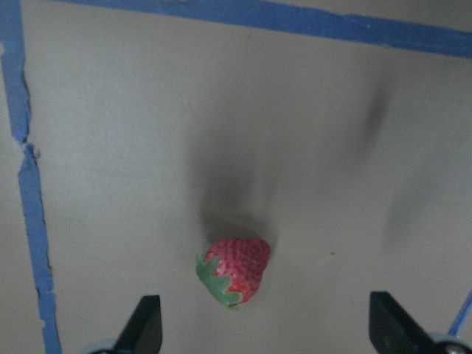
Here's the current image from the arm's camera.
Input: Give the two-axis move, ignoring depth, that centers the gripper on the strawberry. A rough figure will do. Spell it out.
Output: Left one centimetre, then up two centimetres.
